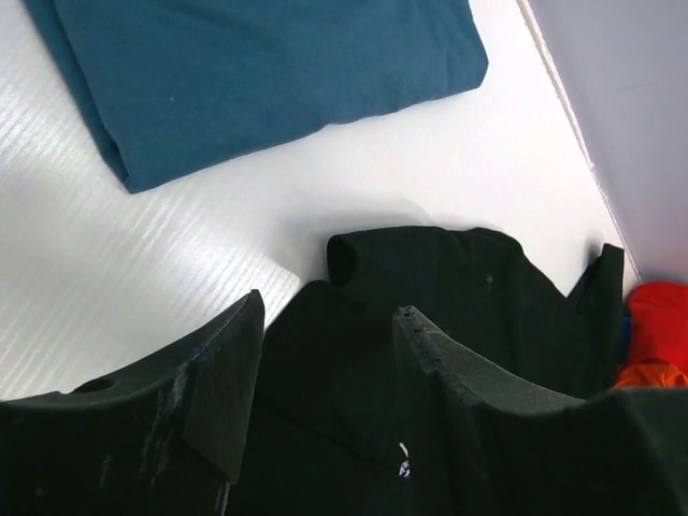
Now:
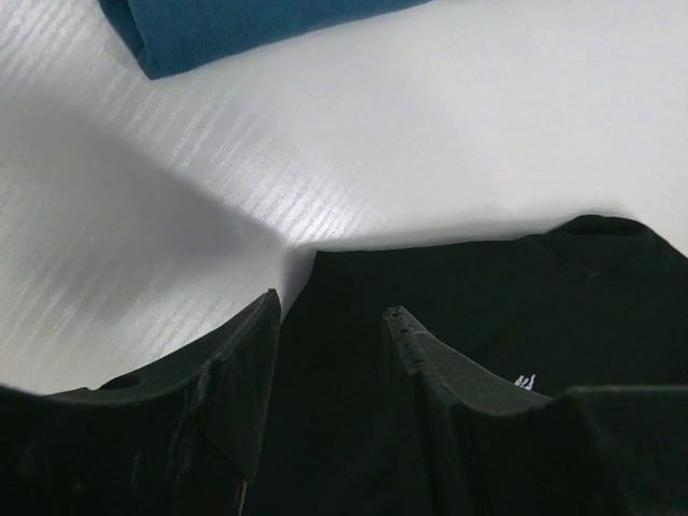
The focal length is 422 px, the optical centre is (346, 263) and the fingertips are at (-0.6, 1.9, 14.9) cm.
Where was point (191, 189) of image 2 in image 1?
[153, 263]
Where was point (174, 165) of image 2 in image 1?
[143, 246]
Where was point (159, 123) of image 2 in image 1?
[133, 220]
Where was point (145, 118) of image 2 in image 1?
[124, 217]
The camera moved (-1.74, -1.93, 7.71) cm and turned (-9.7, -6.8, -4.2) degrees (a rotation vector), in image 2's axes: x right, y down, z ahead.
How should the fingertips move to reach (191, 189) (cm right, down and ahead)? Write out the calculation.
In image 1: (153, 263)
Lens distortion: small, but the shift is too small to rely on once the turn is undone
Depth by eye ≈ 14.8 cm
Right of the camera = (x - centre x) * depth / focal length = (191 - 346) * 14.8 / 422 = -5.4 cm
Down from the camera = (y - centre y) * depth / focal length = (189 - 263) * 14.8 / 422 = -2.6 cm
From the fingertips = (right, down, depth) - fingertips = (-5.4, -2.6, 14.8) - (-0.6, 1.9, 14.9) = (-4.8, -4.5, -0.1) cm
Is that point where the fingertips would close? no
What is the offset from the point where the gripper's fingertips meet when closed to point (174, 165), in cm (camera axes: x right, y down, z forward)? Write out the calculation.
In image 1: (143, 246)
Lens distortion: small
Corrected for the turn = (143, 246) rotated by (9.7, 6.8, 4.2) degrees = (202, 163)
Shift in x = 202 - 174 = 28 px
Pixels from centre = 202 - 346 = -144 px
Depth = (focal length * move right - pixels from centre * move ahead) / shift = (422 * (-1.74) - (-144) * 7.71) / 28 = (-734.28 - (-1110.24)) / 28 = 375.96 / 28 = 13.4 cm
Right of the camera = (x - centre x) * depth / focal length = (174 - 346) * 13.4 / 422 = -5.5 cm
Down from the camera = (y - centre y) * depth / focal length = (165 - 263) * 13.4 / 422 = -3.1 cm
From the fingertips = (right, down, depth) - fingertips = (-5.5, -3.1, 13.4) - (-0.6, 1.9, 14.9) = (-4.9, -5.0, -1.5) cm
Is that point where the fingertips would close? no
